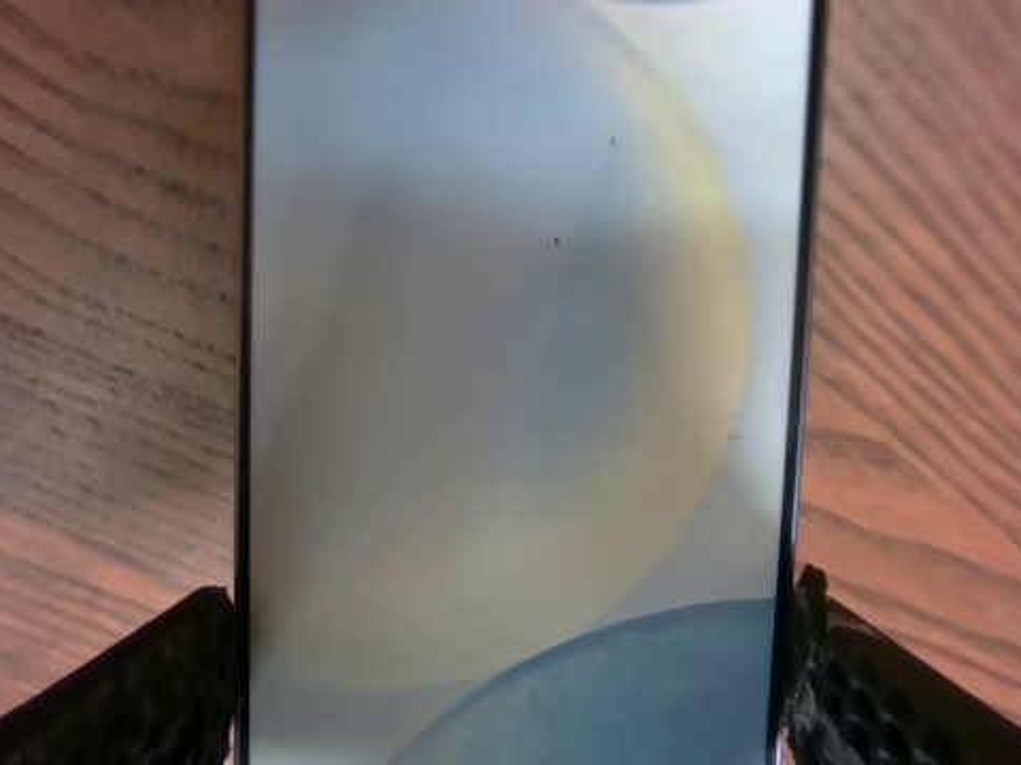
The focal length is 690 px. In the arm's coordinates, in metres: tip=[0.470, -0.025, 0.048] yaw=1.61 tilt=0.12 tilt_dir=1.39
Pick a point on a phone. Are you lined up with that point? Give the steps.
Phone: pixel (434, 566)
Spot straight below the gripper: (518, 628)
Offset right in the image: about -0.012 m
Offset up in the image: about 0.010 m
Image right, in the arm's axes = (cos(yaw), sin(yaw)) = (cos(1.61), sin(1.61)) = (-0.039, 0.999)
Image up, in the arm's axes = (-sin(yaw), cos(yaw)) = (-0.999, -0.039)
Move = offset right * image right + offset up * image up = -0.012 * (-0.039, 0.999) + 0.010 * (-0.999, -0.039) = (-0.010, -0.012) m
Target = tip + move = (0.470, -0.025) + (-0.010, -0.012) = (0.460, -0.037) m
Distance to move = sqrt((-0.010)^2 + (-0.012)^2) = 0.016 m
Lined up (within 0.02 m)? 0.016 < 0.02, so yes
